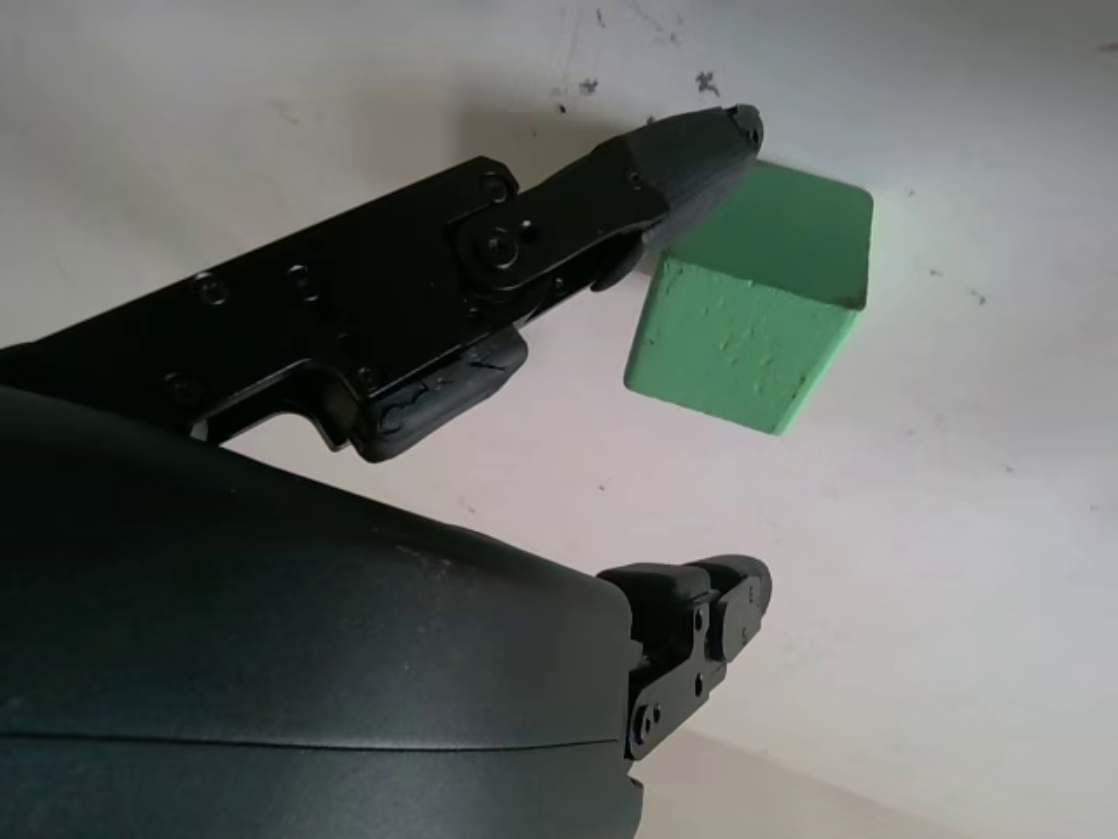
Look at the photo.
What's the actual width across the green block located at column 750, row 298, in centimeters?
~4.6 centimeters
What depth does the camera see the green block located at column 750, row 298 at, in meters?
~0.158 meters
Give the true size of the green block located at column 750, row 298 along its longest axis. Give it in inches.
~2.6 inches
